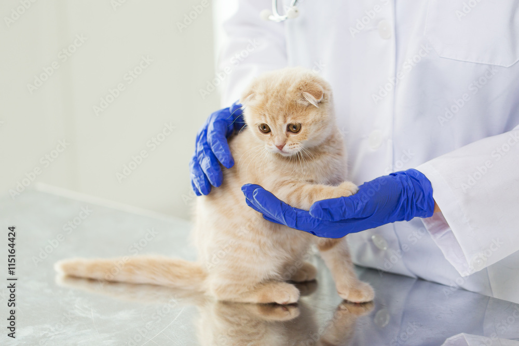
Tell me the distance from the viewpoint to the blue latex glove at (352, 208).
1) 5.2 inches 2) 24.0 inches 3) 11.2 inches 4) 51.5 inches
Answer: 2
